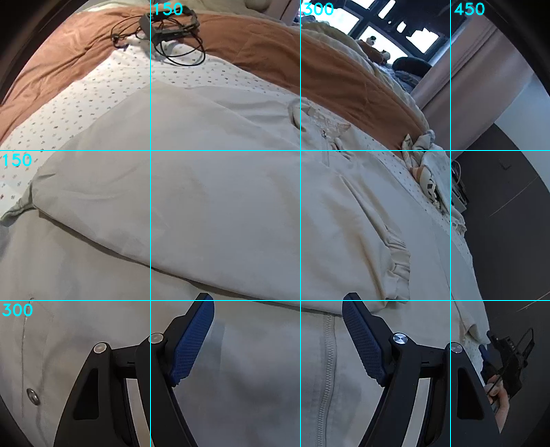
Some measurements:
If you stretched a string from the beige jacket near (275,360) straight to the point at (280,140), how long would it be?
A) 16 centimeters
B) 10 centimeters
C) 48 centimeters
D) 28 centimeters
D
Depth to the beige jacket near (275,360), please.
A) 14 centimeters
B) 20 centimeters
A
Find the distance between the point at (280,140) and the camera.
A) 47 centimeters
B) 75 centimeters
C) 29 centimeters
C
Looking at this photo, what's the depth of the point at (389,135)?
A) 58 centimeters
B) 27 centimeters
A
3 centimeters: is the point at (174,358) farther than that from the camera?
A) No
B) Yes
B
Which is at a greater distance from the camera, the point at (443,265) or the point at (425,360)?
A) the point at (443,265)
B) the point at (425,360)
A
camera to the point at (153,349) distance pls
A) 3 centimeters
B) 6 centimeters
B
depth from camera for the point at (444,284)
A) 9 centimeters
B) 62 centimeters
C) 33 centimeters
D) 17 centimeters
C
